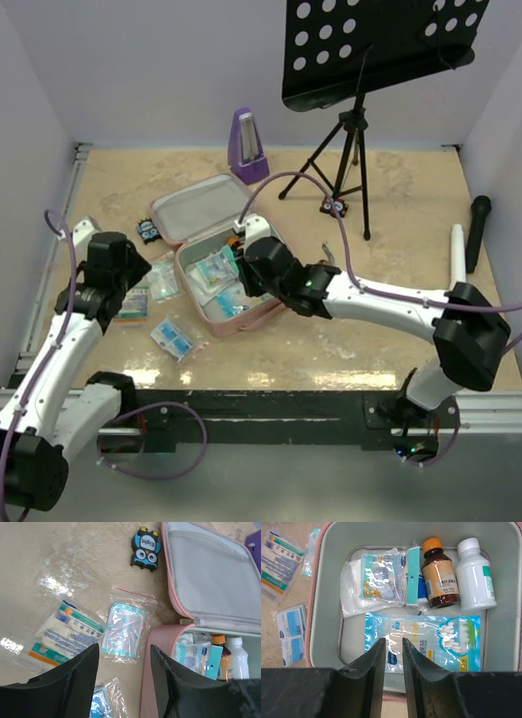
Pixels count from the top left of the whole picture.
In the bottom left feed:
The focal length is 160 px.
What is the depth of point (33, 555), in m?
0.233
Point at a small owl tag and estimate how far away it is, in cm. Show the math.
Position in the image: (145, 548)
Edges: (141, 569), (148, 532)
Size in the image = sqrt((148 - 141)^2 + (569 - 532)^2) = 38 px
Real size: about 6.7 cm
Distance = focal length * real size / size in the image = 160 * 6.7 / 38 = 28.2 cm
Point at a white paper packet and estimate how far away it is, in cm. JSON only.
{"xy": [67, 632], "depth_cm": 24.0}
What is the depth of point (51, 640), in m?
0.235
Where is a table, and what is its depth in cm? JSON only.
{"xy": [48, 554], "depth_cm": 24.1}
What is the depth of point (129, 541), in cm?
28.9
